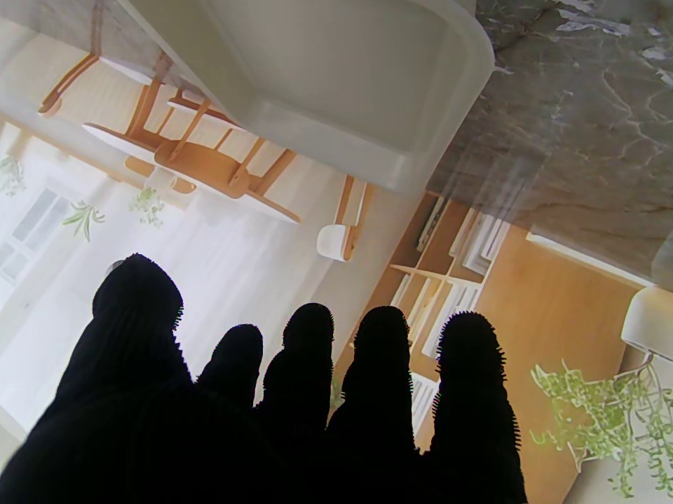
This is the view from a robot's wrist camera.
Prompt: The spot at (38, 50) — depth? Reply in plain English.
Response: That's 61.9 centimeters.

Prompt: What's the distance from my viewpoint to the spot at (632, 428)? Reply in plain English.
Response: Close to 43.8 centimeters.

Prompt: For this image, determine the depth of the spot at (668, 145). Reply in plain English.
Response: It's roughly 23.1 centimeters from the lens.

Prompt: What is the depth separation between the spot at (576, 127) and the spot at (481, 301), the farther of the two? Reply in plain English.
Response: 23.0 centimeters, approximately.

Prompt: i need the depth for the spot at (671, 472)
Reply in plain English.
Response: Approximately 42.8 centimeters.

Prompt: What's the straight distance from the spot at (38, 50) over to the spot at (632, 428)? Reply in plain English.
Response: Approximately 101.7 centimeters.

